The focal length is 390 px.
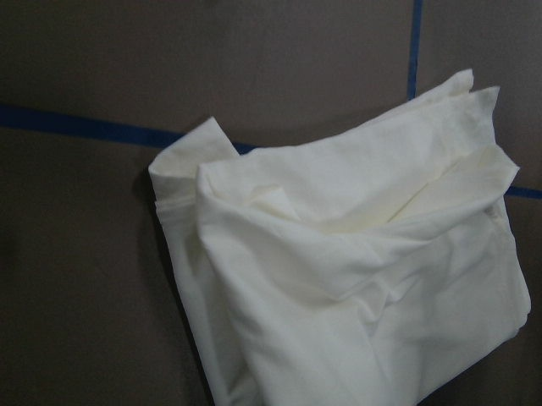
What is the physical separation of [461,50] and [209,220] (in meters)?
0.290

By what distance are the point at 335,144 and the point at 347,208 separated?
4.7cm

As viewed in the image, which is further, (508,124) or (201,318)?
(508,124)

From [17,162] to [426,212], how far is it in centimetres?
27.1

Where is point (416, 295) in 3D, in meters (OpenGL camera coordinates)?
(0.124, -0.078, -0.338)

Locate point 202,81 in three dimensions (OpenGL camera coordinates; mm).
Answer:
(-41, 74, -237)

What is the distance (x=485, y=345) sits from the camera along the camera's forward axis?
39.3 cm

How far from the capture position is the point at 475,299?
38.0 centimetres

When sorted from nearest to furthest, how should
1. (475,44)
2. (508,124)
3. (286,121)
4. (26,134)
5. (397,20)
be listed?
(26,134) < (286,121) < (397,20) < (475,44) < (508,124)

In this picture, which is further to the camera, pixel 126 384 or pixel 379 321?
pixel 379 321

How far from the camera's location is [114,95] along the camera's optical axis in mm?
213

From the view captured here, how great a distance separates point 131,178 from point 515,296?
403 millimetres

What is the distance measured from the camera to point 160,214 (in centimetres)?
22.4

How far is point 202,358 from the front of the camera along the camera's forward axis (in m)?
0.242

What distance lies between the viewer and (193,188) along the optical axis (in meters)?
0.221

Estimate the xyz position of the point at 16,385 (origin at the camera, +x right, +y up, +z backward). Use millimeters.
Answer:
(-130, -92, -199)

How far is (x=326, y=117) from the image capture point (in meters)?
0.284

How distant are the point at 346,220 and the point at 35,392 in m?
0.212

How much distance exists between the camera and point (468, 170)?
0.342 m

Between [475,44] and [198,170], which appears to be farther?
[475,44]

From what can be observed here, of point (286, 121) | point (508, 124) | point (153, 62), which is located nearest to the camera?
point (153, 62)

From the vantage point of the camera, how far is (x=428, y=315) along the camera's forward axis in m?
0.348

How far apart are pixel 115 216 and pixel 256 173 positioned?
0.274ft
